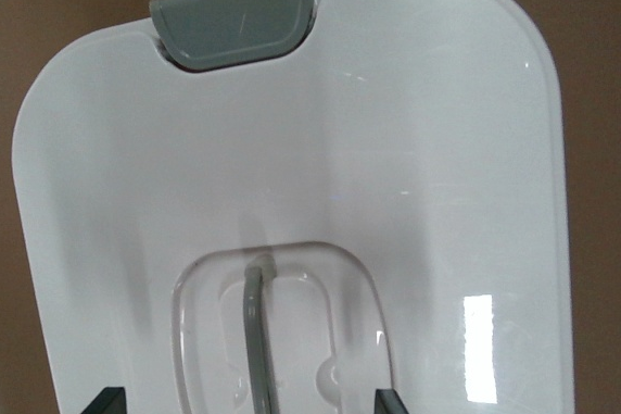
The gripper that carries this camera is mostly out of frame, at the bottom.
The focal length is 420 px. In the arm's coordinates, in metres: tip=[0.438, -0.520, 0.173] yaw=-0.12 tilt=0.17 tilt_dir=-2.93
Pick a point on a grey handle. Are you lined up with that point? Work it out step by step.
Grey handle: at (264, 390)
Where the gripper would land: (261, 386)
Gap right in the picture: about 0.001 m
Gap up in the picture: about -0.002 m
Picture right, in the arm's axes = (cos(yaw), sin(yaw)) = (cos(-0.12), sin(-0.12)) = (0.993, -0.120)
Picture up, in the arm's axes = (-sin(yaw), cos(yaw)) = (0.120, 0.993)
Move = gap right * picture right + gap up * picture up = 0.001 * (0.993, -0.120) + (-0.002) * (0.120, 0.993) = (0.001, -0.002) m
Goal = tip + move = (0.438, -0.520) + (0.001, -0.002) = (0.439, -0.522) m
Distance to move = sqrt(0.001^2 + (-0.002)^2) = 0.002 m
Lined up (within 0.02 m)? 0.002 < 0.02, so yes
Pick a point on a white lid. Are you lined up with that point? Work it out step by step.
White lid: at (284, 195)
Where the gripper would land: (261, 386)
Gap right in the picture: about 0.012 m
Gap up in the picture: about 0.083 m
Picture right, in the arm's axes = (cos(yaw), sin(yaw)) = (cos(-0.12), sin(-0.12)) = (0.993, -0.120)
Picture up, in the arm's axes = (-sin(yaw), cos(yaw)) = (0.120, 0.993)
Move = gap right * picture right + gap up * picture up = 0.012 * (0.993, -0.120) + 0.083 * (0.120, 0.993) = (0.022, 0.081) m
Goal = tip + move = (0.438, -0.520) + (0.022, 0.081) = (0.460, -0.439) m
Distance to move = sqrt(0.022^2 + 0.081^2) = 0.084 m
Lined up (within 0.02 m)? 0.084 >= 0.02, so no
